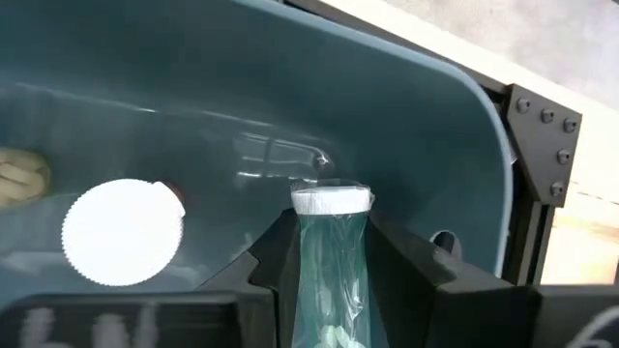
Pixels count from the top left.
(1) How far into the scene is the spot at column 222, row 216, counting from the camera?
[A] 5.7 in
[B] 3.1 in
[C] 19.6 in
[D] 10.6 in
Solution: [A] 5.7 in
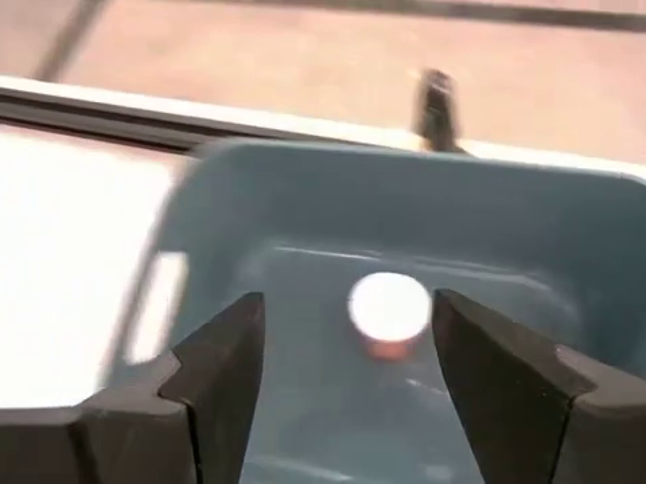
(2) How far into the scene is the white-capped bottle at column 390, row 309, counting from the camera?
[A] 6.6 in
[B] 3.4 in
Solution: [A] 6.6 in
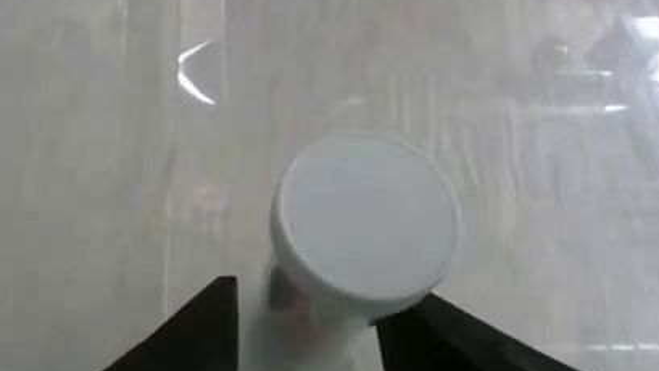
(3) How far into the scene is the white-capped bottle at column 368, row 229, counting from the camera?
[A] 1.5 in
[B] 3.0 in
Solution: [B] 3.0 in
